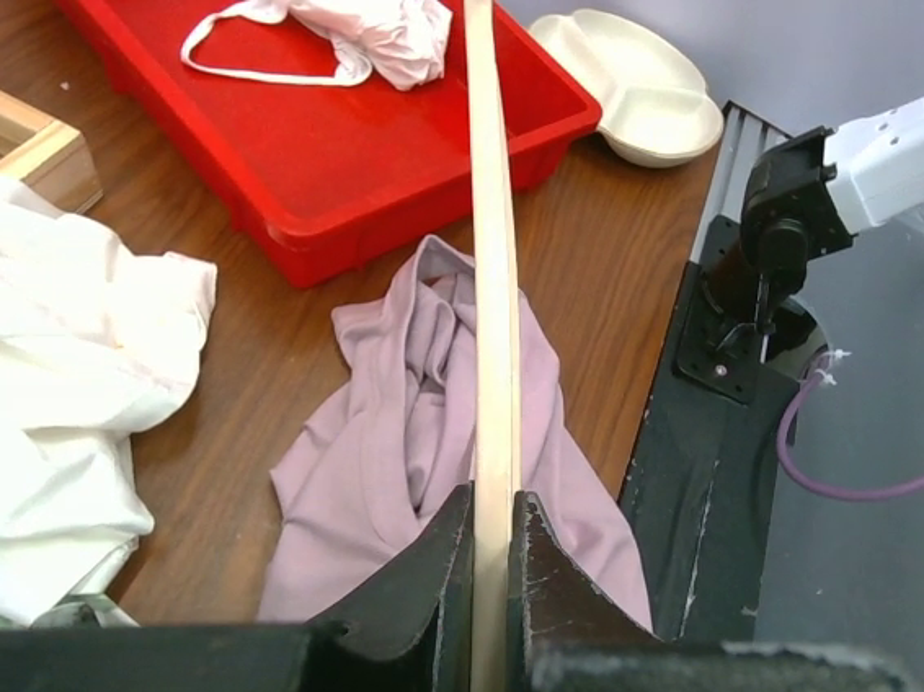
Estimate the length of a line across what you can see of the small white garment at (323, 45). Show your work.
Real span ≈ 20.7 cm
Edge pixels: (183, 45), (444, 45)
Apparent span = 444 - 183 = 261 px
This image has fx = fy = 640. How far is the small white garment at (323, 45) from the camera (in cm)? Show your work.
Depth = focal length · real span / apparent span = 640 · 20.7 / 261 = 50.8 cm
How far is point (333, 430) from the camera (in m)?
0.375
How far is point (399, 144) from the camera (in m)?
0.518
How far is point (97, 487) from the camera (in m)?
0.295
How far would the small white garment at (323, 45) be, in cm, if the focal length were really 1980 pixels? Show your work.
Depth = focal length · real span / apparent span = 1980 · 20.7 / 261 = 157.0 cm
